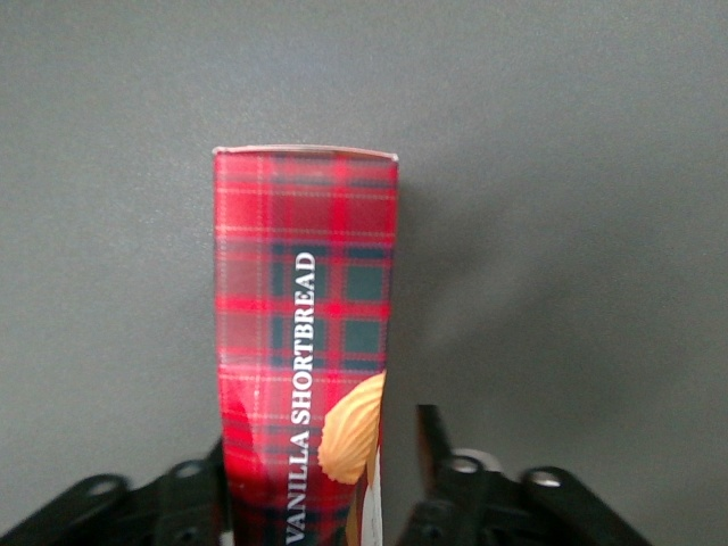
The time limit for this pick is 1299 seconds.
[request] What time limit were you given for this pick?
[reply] 1299 seconds
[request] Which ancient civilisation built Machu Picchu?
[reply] The Inca
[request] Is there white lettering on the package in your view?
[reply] Yes, there is.
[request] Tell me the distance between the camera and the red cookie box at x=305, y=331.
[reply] ~10.0cm
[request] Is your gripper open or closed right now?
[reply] My gripper is open, with its two fingers apart.
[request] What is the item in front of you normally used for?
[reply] Eating as a sweet snack
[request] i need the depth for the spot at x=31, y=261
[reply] ~19.8cm
